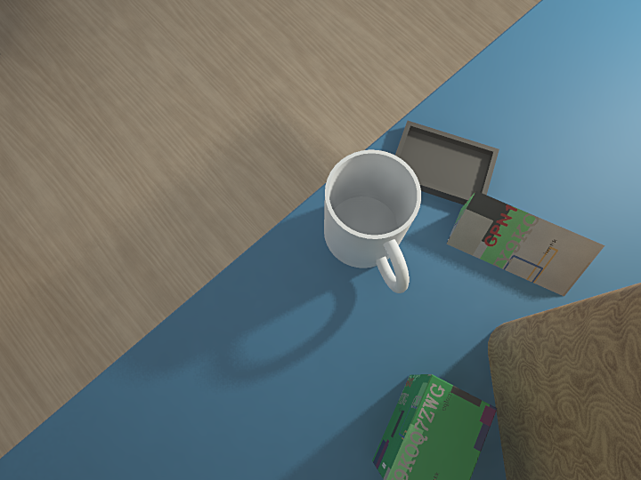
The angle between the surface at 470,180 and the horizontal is 0°.
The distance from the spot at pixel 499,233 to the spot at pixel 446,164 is 87 millimeters.
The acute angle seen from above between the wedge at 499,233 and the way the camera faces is 64°.
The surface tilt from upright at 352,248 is 0°.
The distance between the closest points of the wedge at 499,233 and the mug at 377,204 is 43 millimeters.
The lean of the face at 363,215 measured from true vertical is 90°.
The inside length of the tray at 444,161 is 84 millimeters.
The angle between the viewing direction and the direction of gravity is 17°.
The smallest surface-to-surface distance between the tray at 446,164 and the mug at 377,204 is 22 millimeters.
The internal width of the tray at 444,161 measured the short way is 53 millimeters.
